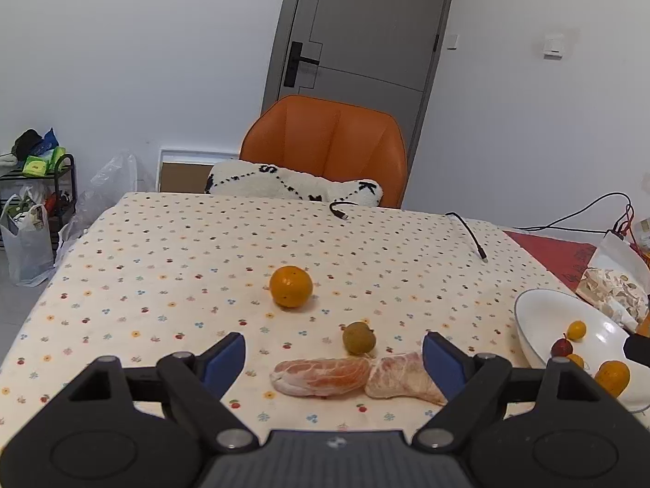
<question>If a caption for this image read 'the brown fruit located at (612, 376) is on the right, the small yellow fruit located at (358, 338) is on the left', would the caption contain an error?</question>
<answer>no</answer>
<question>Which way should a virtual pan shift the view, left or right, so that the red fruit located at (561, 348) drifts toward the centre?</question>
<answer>right</answer>
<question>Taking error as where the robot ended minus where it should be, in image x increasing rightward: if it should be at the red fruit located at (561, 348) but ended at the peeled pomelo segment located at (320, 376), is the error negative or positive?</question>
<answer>negative</answer>
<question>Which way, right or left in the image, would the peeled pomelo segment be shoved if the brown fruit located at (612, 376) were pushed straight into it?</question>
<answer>left</answer>
